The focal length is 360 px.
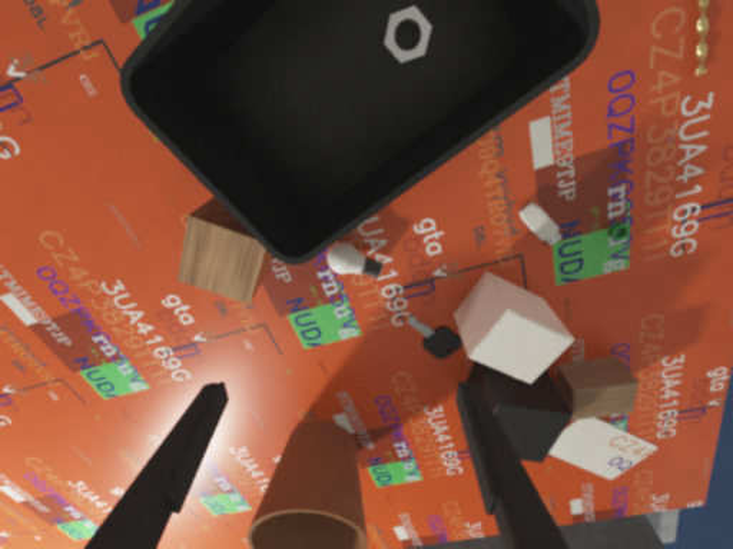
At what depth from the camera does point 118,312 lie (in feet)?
0.842

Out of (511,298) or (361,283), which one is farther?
(361,283)

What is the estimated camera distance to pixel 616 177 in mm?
204

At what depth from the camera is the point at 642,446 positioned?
0.313m

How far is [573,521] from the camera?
37.1 cm

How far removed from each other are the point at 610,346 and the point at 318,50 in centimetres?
27.3

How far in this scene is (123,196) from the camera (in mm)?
216

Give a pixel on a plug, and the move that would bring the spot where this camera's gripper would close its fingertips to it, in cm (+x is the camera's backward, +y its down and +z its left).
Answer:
(540,223), offset (-7.9, -7.3, -11.2)

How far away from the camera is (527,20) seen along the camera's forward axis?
0.503ft

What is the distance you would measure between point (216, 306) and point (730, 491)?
274.8cm

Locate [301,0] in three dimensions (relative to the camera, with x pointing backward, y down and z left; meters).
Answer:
(-0.166, -0.127, 0.030)

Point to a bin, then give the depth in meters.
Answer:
(338, 99), 0.185 meters

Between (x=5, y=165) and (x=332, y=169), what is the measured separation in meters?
0.191

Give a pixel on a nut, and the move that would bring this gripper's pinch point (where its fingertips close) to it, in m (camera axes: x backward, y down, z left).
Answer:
(418, 23), offset (-0.028, -0.156, -0.033)

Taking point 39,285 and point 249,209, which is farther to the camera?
point 39,285

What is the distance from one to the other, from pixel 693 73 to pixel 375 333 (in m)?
0.228

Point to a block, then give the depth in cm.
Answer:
[222, 255], 18.8 cm

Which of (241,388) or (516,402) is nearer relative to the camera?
(516,402)

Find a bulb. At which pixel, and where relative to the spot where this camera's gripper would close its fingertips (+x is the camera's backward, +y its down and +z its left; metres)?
[352, 260], offset (-0.082, -0.051, -0.001)

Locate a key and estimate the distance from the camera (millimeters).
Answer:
(437, 339), 258 millimeters

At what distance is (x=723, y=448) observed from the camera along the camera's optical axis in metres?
1.679

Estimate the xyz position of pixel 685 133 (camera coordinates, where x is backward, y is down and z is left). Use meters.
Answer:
(-0.192, -0.076, -0.171)

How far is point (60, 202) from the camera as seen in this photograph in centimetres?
21.8
